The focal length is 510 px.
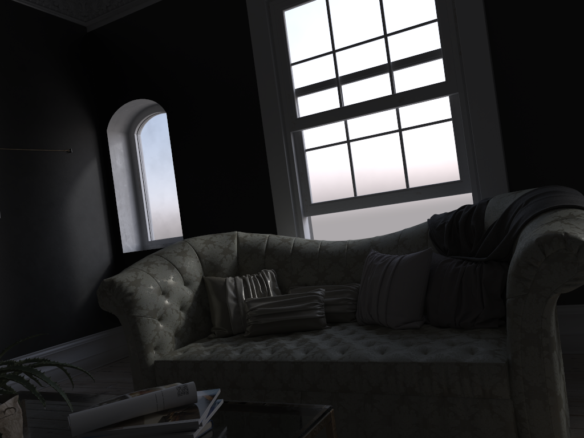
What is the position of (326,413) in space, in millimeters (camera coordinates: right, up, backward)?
(97, -521, -1427)

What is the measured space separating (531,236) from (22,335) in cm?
411

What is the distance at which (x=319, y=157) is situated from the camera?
13.8 feet

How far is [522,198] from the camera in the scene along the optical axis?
2624mm

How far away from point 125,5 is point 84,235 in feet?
7.69

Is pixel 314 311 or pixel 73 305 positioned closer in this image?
pixel 314 311

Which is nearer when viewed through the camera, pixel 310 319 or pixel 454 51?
pixel 310 319

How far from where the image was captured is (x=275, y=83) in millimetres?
4236

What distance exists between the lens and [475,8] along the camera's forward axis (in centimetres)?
349

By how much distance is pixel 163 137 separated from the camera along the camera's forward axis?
17.8 ft

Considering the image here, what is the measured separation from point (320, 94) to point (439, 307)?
2.12 m

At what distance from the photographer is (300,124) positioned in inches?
165

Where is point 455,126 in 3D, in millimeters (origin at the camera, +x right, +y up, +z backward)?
(1190, 746, -3670)

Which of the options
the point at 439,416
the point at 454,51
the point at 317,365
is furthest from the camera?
the point at 454,51

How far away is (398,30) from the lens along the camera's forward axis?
149 inches

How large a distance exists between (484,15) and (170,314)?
2.92 m

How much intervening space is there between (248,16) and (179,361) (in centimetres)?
293

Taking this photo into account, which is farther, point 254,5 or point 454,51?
point 254,5

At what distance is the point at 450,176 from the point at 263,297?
166 centimetres

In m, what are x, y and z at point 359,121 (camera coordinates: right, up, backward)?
(0.53, 0.86, -4.03)

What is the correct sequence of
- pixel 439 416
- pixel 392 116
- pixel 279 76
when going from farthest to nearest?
pixel 279 76 > pixel 392 116 > pixel 439 416

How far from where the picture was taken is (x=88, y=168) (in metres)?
5.19

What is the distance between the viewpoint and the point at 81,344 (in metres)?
4.84
